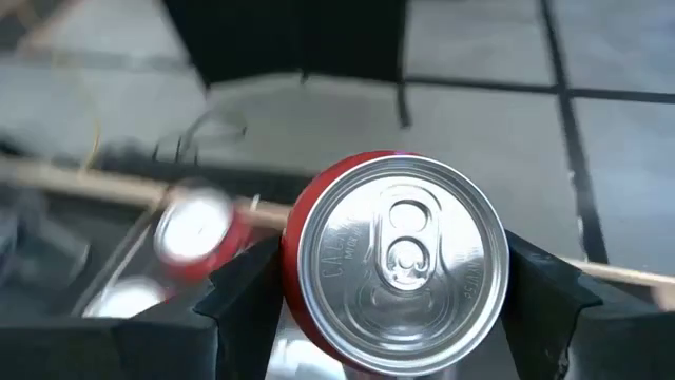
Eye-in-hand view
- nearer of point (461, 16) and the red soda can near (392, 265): red soda can near (392, 265)
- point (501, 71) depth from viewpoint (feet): 5.5
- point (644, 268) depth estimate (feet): 3.5
